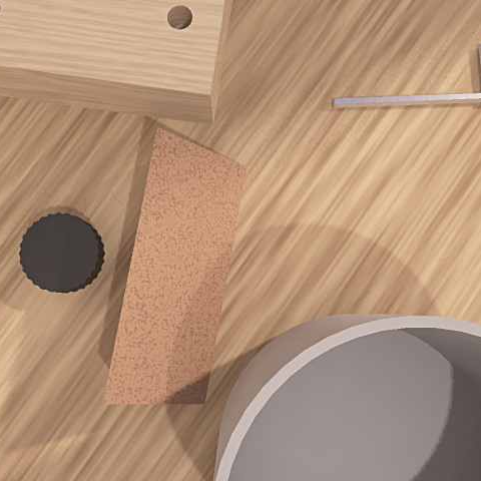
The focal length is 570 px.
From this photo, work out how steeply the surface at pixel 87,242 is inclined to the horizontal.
0°
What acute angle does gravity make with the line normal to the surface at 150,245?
47°
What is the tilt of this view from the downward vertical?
7°
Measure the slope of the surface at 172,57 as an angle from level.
0°
